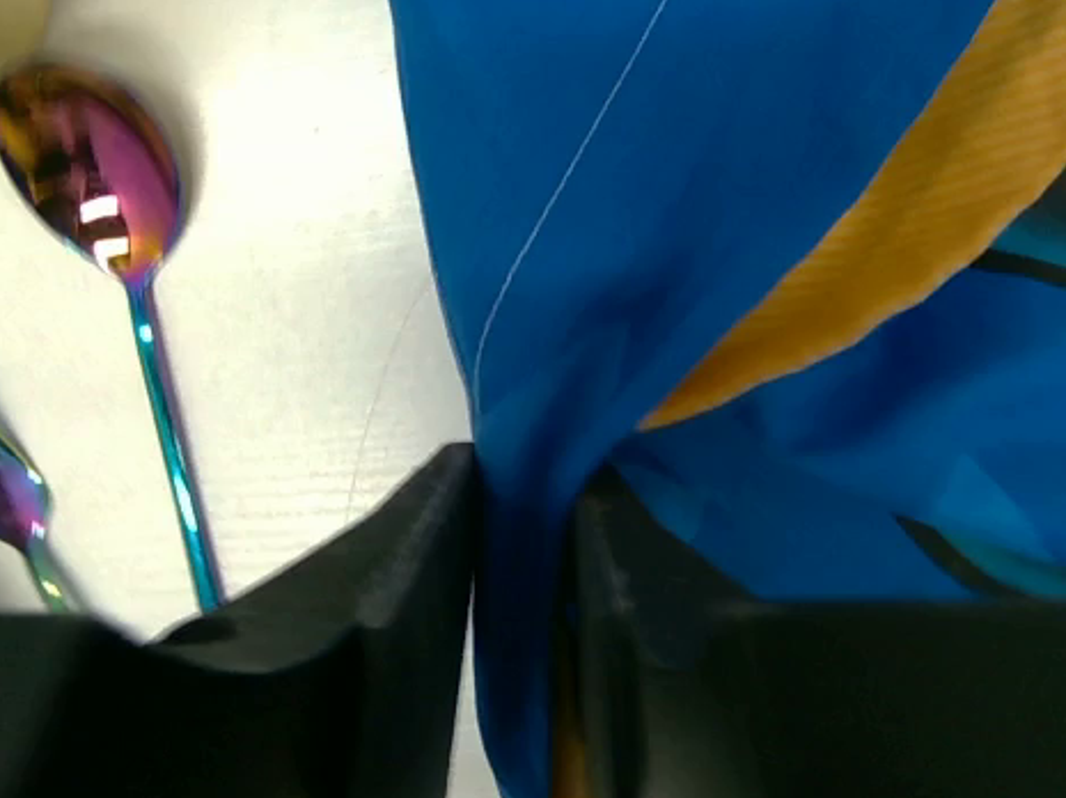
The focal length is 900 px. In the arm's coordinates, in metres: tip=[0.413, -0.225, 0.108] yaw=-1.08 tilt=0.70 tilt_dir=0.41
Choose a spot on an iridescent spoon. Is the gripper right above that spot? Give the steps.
Iridescent spoon: pixel (85, 175)
Spot straight below the gripper: (523, 462)
Offset right in the picture ≈ -0.096 m
Offset up in the picture ≈ 0.048 m
Picture right, in the arm's axes = (cos(yaw), sin(yaw)) = (cos(-1.08), sin(-1.08)) = (0.471, -0.882)
Picture up, in the arm's axes = (-sin(yaw), cos(yaw)) = (0.882, 0.471)
Move = offset right × picture right + offset up × picture up = -0.096 × (0.471, -0.882) + 0.048 × (0.882, 0.471) = (-0.003, 0.107) m
Goal = tip + move = (0.413, -0.225) + (-0.003, 0.107) = (0.410, -0.118) m
Length of the move = √((-0.003)² + 0.107²) = 0.107 m
Lined up (within 0.02 m)? 0.107 ≥ 0.02, so no
